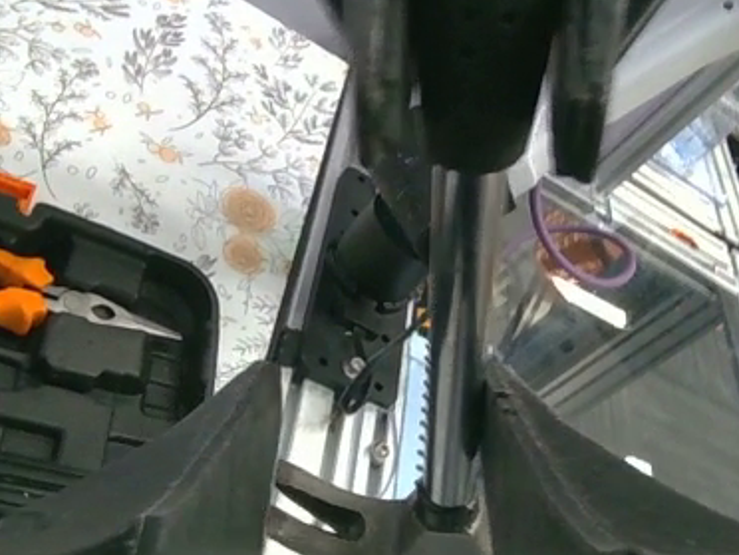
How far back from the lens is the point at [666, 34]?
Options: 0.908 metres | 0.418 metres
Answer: 0.418 metres
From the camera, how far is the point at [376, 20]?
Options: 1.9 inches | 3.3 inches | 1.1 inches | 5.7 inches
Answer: 3.3 inches
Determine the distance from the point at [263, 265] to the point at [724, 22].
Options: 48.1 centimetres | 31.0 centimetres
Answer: 31.0 centimetres
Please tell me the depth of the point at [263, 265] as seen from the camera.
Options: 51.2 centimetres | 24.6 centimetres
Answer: 51.2 centimetres
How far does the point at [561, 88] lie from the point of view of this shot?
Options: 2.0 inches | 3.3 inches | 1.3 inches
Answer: 3.3 inches
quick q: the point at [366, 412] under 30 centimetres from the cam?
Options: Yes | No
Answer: No
